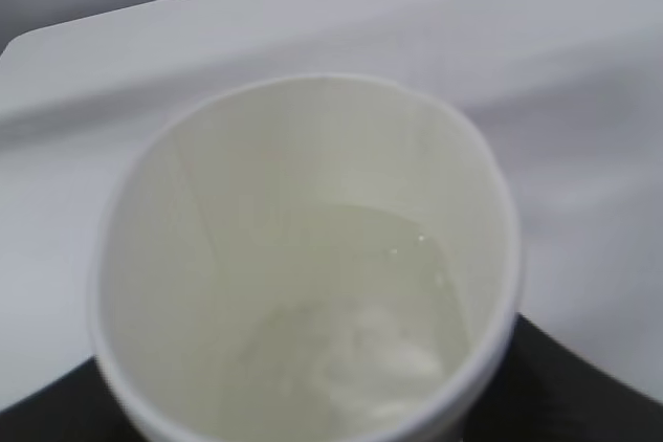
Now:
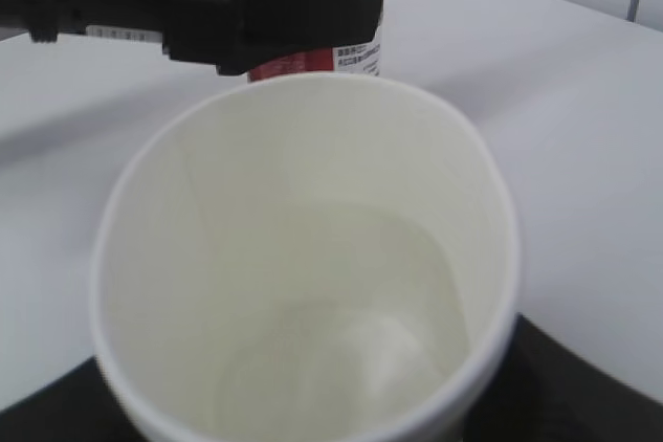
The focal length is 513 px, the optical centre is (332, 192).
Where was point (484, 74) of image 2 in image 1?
[624, 76]
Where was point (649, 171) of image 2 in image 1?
out of view
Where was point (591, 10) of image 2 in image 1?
out of view
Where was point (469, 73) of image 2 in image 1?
[607, 73]
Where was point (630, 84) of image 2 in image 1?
out of view
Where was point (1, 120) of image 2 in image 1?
[132, 78]
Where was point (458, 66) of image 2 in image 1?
[594, 64]
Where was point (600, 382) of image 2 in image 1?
on the gripper
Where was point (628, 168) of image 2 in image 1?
out of view
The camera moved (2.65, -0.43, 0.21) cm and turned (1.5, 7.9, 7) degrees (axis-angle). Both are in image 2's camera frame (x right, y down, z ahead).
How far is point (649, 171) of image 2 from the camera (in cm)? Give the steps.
In image 1: out of view, so can't triangulate
Depth by eye: about 26.2 cm
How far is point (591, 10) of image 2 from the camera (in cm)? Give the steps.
In image 1: out of view, so can't triangulate
Depth by eye: about 42.2 cm
